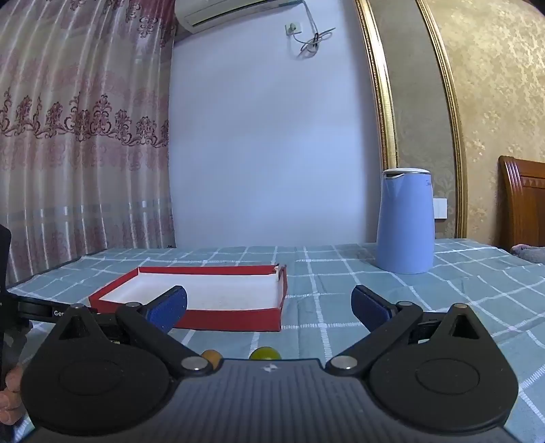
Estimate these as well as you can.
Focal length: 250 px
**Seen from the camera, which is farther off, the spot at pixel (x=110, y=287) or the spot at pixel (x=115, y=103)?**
the spot at pixel (x=115, y=103)

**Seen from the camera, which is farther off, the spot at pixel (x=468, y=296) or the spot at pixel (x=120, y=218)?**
the spot at pixel (x=120, y=218)

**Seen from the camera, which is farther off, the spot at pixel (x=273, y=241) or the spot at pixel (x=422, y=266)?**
the spot at pixel (x=273, y=241)

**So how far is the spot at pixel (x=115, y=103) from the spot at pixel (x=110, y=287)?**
around 1119 millimeters

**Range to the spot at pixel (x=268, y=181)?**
around 1289 millimeters

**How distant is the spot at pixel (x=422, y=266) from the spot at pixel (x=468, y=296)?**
around 159 millimeters

